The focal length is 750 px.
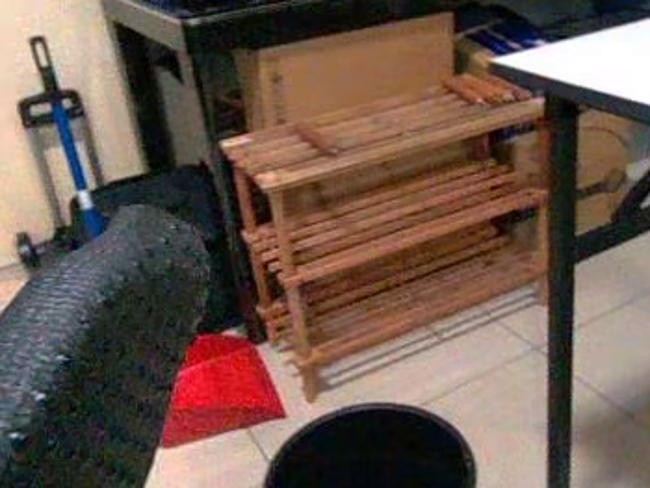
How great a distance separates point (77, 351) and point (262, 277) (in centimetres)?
137.9

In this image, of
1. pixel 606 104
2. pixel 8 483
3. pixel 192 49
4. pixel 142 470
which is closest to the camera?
pixel 8 483

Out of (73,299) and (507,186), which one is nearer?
(73,299)

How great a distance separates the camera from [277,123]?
4.668 ft

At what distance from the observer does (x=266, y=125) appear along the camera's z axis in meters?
1.414

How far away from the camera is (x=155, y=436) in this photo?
93 millimetres

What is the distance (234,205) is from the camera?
4.681 feet

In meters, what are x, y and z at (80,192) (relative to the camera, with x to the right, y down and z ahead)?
(-0.379, -0.084, 1.225)

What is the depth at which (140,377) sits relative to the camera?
8.5 centimetres

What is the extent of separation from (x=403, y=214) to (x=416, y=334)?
25.4 centimetres

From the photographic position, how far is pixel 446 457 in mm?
948

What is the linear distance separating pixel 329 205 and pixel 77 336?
54.61 inches

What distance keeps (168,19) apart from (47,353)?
1.356 m

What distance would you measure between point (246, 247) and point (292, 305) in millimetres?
230

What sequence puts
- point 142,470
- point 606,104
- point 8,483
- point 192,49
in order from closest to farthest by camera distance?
1. point 8,483
2. point 142,470
3. point 606,104
4. point 192,49

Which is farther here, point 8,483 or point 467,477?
point 467,477

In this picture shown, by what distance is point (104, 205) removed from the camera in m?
1.743

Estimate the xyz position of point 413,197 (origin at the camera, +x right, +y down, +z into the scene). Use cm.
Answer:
(17.4, -9.1, 146.8)

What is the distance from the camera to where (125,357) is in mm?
81

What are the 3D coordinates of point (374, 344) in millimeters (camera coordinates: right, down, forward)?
(95, 186, 1434)

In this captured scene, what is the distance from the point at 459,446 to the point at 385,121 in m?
0.638

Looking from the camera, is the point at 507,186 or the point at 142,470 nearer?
the point at 142,470

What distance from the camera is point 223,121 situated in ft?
4.603
